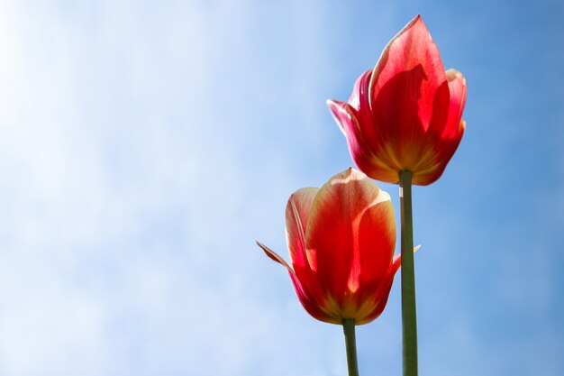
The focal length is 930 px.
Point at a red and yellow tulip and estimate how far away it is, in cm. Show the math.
Pixel: (341, 248)
Opposite edges: (338, 174), (341, 322)
Span in the image = √((341 - 338)² + (322 - 174)²) = 148 px
Physical span ≈ 6.2 cm
Depth = focal length × physical span / span in the image = 930 × 6.2 / 148 = 39.0 cm
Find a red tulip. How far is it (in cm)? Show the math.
Pixel: (404, 111)
Opposite edges: (386, 181), (424, 24)
Span in the image = √((424 - 386)² + (181 - 24)²) = 162 px
Physical span ≈ 6.7 cm
Depth = focal length × physical span / span in the image = 930 × 6.7 / 162 = 38.5 cm
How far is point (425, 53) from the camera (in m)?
0.384
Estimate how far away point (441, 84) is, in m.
0.386
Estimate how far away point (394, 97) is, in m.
0.384
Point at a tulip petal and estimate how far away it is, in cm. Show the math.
Pixel: (406, 90)
Opposite edges: (399, 168), (417, 16)
Span in the image = √((417 - 399)² + (168 - 16)²) = 153 px
Physical span ≈ 6.3 cm
Depth = focal length × physical span / span in the image = 930 × 6.3 / 153 = 38.3 cm
